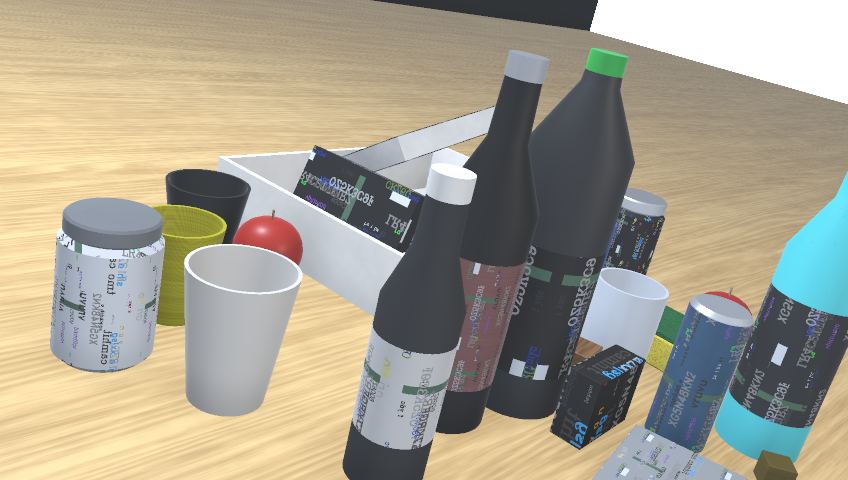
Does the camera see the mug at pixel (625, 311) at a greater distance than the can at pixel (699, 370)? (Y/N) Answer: Y
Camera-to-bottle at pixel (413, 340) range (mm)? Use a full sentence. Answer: The distance between the lens and the bottle at pixel (413, 340) is 521 mm.
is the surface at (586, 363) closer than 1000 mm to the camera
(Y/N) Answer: Y
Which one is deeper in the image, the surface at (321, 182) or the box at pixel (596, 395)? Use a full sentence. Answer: Between the box at pixel (596, 395) and the surface at (321, 182), the object deeper in the scene is the surface at (321, 182).
